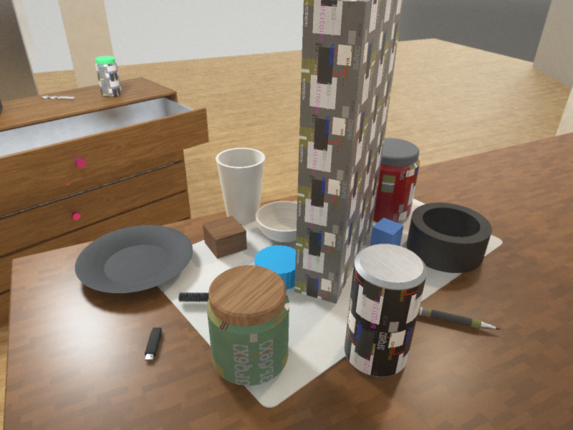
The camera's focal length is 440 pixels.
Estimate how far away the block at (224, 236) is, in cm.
65.0
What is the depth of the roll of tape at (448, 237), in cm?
55.7
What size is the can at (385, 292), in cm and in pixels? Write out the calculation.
Physical size ≈ 13.2 cm
Opposite edges: (369, 375), (395, 245)
Size in the image = sqrt((395 - 369)^2 + (375 - 245)^2) = 133 px
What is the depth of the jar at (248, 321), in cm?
41.8
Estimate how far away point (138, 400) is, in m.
0.421
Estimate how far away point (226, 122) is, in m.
3.153
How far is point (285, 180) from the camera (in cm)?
239.1
